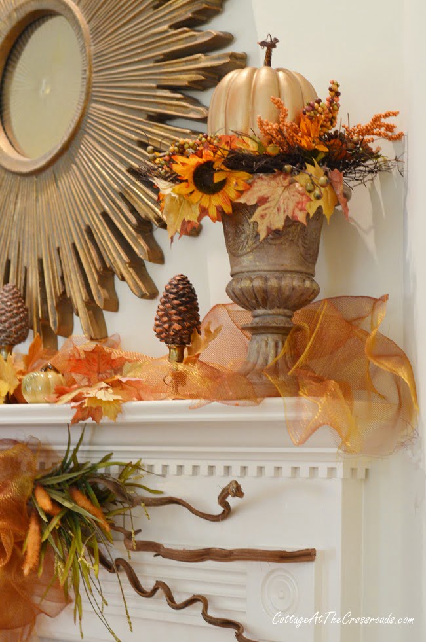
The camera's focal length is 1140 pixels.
**Hey, how wide's the sheer tulle ribbon at 303,372 in m? Number only.**
0.20

**Hey, how wide's the brown pinecone at 177,312 in m? Number only.**
0.07

**The stone urn: how long in m? Number only.**
0.30

